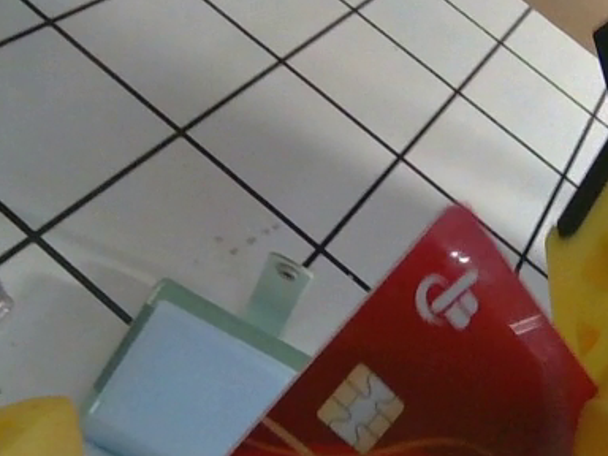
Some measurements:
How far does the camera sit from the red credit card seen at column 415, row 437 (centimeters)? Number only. 8.5
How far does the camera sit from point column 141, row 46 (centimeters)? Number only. 36.9
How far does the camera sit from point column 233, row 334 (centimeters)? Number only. 28.0
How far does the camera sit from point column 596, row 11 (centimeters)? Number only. 60.4
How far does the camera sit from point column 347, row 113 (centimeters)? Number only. 40.6
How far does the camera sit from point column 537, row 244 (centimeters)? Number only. 40.6
